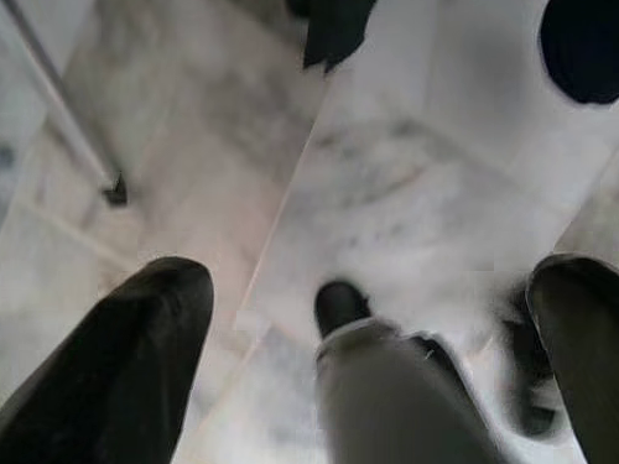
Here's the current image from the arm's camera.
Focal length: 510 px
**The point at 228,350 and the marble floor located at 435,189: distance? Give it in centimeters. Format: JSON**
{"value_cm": 32.5}

